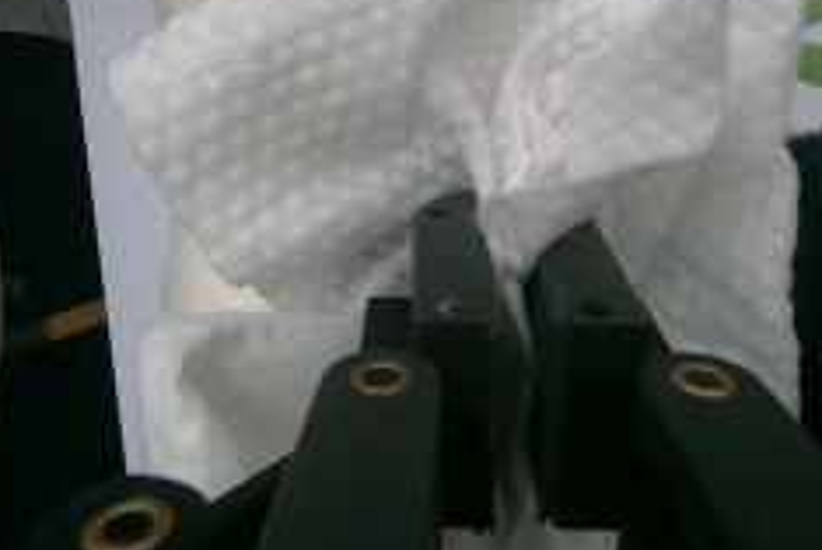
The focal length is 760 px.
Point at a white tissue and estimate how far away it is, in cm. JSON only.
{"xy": [526, 43], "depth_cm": 11.1}
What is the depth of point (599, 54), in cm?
10.3
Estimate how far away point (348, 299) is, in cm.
12.2
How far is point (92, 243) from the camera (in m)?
0.37
